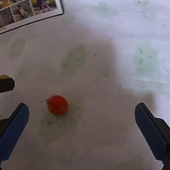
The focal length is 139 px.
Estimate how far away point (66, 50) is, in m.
0.26
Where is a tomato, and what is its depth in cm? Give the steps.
Location: (58, 105)
Opposite edges: (46, 106), (68, 104)
Apparent span = √((68 − 46)² + (106 − 104)²) = 22 px
Physical span ≈ 2.7 cm
Distance = focal length × physical span ÷ apparent span = 139 × 2.7 ÷ 22 = 17.1 cm
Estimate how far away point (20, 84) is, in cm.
22.8
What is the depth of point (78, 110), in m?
0.18
